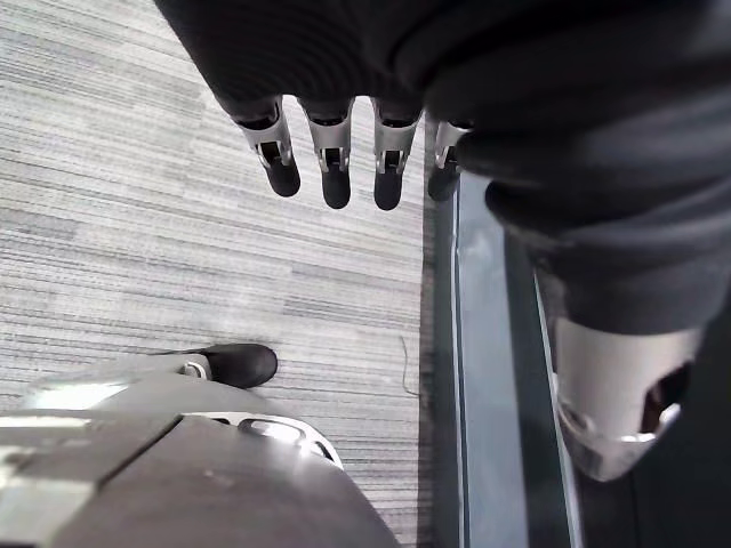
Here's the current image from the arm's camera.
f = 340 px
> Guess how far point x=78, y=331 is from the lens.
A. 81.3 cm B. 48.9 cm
B.
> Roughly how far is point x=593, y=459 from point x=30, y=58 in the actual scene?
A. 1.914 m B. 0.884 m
B.
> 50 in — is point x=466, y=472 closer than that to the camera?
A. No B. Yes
B.
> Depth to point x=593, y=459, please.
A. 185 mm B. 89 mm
B.
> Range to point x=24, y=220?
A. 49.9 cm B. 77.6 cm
A.
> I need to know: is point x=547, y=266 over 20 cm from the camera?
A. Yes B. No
B.
